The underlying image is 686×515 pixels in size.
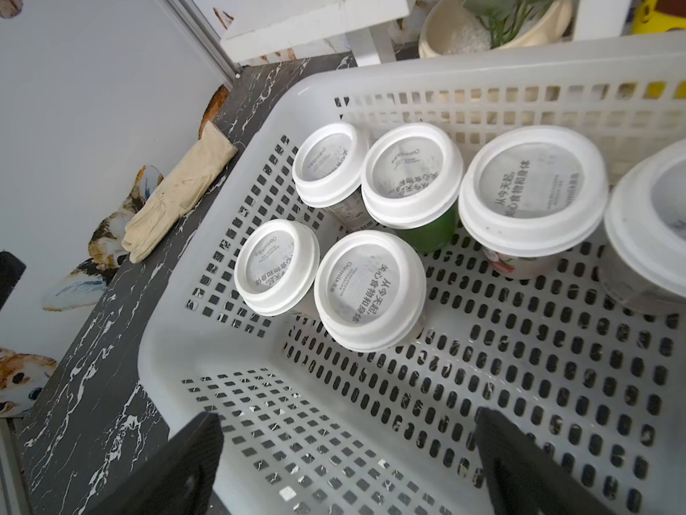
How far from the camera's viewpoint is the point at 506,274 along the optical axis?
0.677ft

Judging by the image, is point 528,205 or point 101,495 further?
point 101,495

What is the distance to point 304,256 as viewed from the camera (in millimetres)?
207

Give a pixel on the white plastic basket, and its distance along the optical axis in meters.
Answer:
(529,59), 0.162 meters

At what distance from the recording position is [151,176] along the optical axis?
0.584m

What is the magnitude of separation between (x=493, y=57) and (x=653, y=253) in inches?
5.15

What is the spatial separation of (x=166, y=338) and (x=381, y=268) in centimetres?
16.9

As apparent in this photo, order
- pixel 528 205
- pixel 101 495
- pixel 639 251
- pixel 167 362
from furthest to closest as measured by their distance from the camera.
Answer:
pixel 101 495 > pixel 167 362 > pixel 528 205 > pixel 639 251

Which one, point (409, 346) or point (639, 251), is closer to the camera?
point (639, 251)

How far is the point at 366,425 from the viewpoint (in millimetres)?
215

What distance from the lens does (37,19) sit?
17.08 inches

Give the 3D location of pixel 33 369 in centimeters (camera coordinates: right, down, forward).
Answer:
(-53.3, 18.0, 50.5)

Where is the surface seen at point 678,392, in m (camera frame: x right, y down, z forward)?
(0.181, 0.068, 0.150)

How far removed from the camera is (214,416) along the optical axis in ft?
0.302

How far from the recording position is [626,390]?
0.538 feet

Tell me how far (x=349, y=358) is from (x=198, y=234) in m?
0.159

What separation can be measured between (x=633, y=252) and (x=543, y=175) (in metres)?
0.052

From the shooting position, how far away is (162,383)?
189mm
